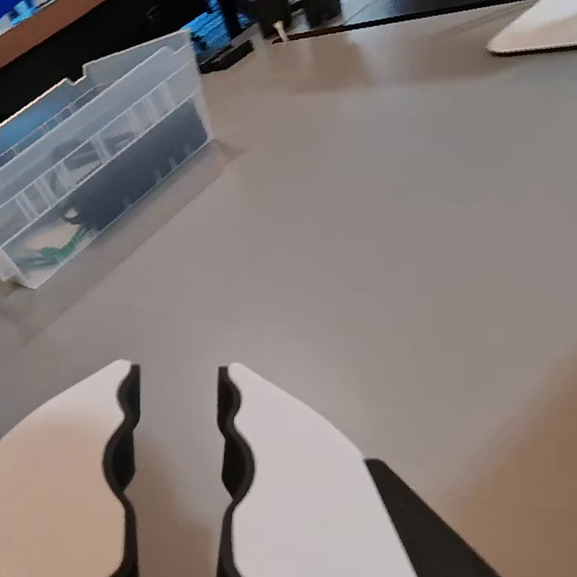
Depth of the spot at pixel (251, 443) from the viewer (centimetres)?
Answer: 9.6 cm
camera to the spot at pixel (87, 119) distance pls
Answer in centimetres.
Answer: 46.9 cm
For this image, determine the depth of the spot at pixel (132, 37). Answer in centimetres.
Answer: 92.1 cm
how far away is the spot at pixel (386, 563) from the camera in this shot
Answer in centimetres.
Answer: 7.3 cm
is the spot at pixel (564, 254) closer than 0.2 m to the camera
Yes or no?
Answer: no
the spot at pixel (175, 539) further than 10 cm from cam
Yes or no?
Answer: yes
